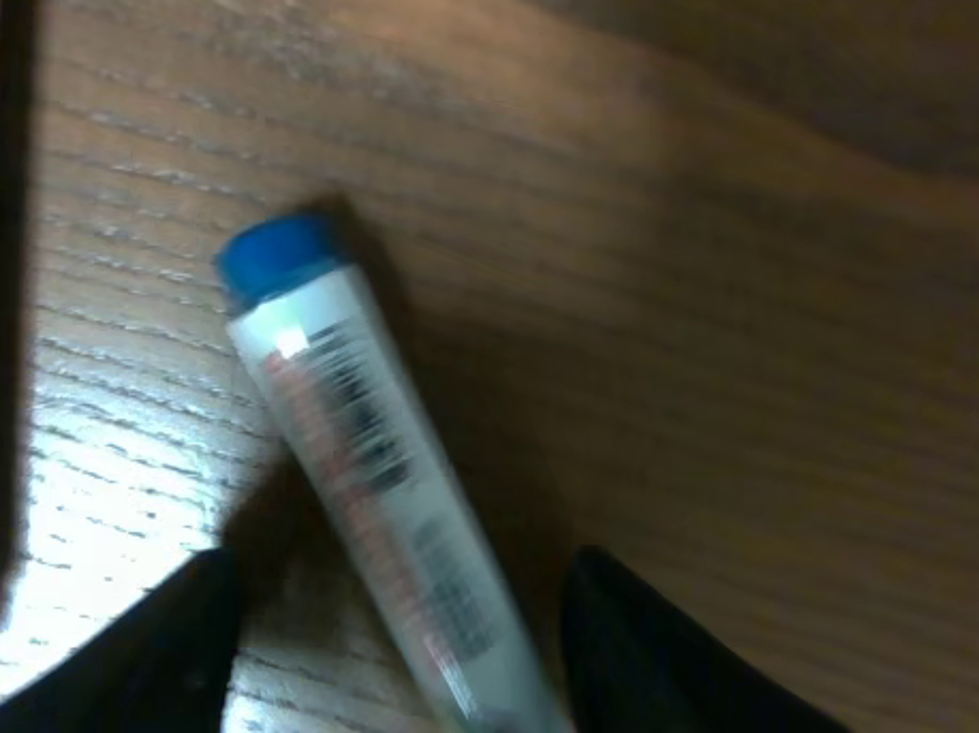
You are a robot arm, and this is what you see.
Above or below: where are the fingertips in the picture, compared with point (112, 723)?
above
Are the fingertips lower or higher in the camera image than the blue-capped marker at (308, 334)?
lower
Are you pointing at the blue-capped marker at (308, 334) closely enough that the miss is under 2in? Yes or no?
yes
